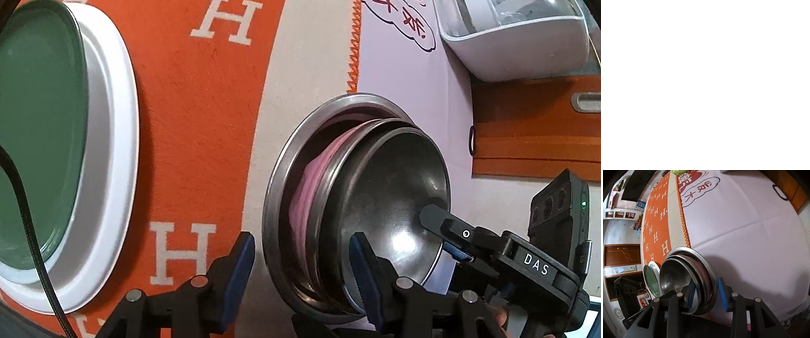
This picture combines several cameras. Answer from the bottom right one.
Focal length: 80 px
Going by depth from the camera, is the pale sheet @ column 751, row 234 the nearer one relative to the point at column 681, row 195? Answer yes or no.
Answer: yes
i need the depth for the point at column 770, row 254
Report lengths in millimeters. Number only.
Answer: 110
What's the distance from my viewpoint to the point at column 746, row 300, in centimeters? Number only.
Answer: 7.1
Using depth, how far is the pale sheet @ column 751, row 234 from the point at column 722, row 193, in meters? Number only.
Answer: 0.128
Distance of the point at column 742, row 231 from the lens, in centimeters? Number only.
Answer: 13.4
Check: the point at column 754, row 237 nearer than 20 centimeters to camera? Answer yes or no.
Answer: yes
